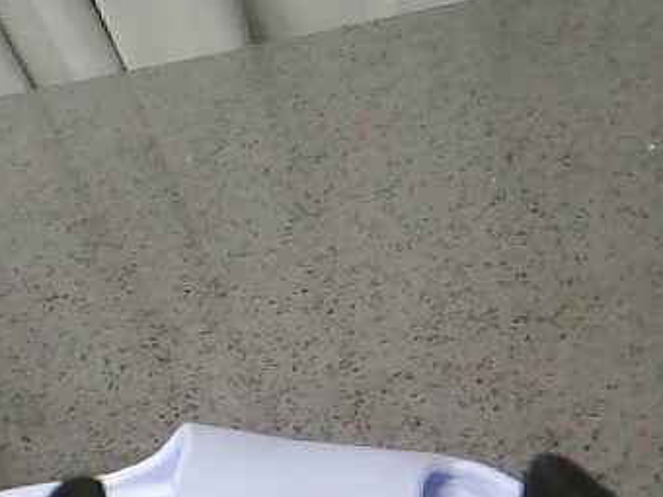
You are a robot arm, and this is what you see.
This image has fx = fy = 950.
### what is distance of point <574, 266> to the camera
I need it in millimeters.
Point <574, 266> sits about 403 mm away.

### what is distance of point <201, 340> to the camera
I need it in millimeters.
Point <201, 340> sits about 430 mm away.

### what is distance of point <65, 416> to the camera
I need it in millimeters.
Point <65, 416> sits about 414 mm away.

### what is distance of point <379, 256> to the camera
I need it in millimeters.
Point <379, 256> sits about 442 mm away.

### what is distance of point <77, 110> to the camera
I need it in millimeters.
Point <77, 110> sits about 652 mm away.

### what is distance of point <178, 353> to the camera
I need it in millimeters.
Point <178, 353> sits about 427 mm away.

